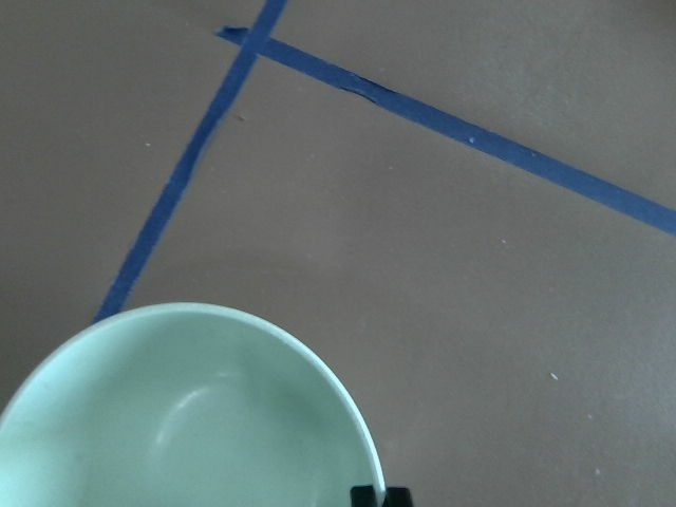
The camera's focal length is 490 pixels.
- If you measured straight from the spot at pixel (407, 331) to the spot at pixel (481, 81) with a ruler, what would you get? In meters, please.
- Approximately 0.120 m.
- What's the distance between the spot at pixel (652, 333) and the spot at pixel (232, 213)? In meters, please.
- Approximately 0.189 m.
- Range to the spot at pixel (154, 177)? In meters, please.
- Approximately 0.228 m.
